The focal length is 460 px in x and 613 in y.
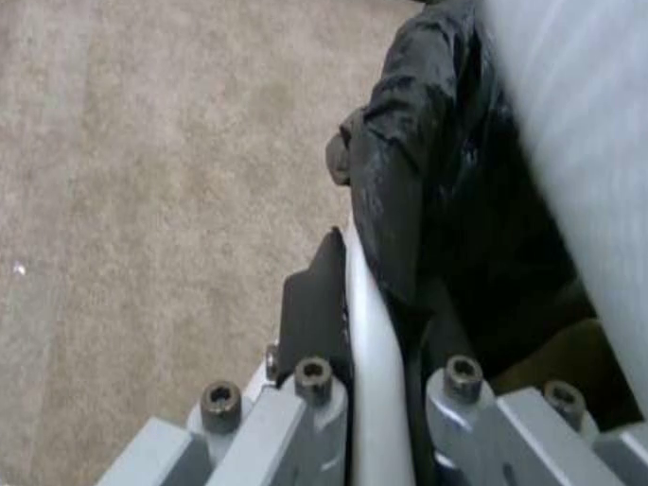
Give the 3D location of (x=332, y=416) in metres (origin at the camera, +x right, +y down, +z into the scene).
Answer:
(0.002, 0.025, 0.089)

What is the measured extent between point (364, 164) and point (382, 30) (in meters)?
0.95

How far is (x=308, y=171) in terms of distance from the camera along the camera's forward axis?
0.71 meters

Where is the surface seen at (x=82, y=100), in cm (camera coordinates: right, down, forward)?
(-33.7, -14.9, 63.6)

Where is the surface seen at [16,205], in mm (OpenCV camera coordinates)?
(-358, -33, 524)

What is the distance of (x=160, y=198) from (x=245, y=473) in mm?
570

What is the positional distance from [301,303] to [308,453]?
3.2 centimetres

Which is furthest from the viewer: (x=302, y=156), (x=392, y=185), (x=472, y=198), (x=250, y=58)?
(x=250, y=58)

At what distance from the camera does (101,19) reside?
0.73m

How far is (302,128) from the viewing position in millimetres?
761

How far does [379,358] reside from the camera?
10.3cm

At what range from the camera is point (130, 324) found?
0.50m

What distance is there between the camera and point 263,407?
0.08 metres

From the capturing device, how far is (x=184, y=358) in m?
0.50

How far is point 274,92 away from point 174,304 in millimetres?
364

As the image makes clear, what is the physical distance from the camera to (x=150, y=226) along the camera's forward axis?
570mm

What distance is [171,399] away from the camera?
1.556 feet

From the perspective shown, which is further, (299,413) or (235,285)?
(235,285)

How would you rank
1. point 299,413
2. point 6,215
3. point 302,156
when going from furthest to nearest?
point 302,156 → point 6,215 → point 299,413

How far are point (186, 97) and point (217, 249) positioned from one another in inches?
8.80

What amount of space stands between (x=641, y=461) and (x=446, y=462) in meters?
0.03

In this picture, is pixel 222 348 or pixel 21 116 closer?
pixel 222 348
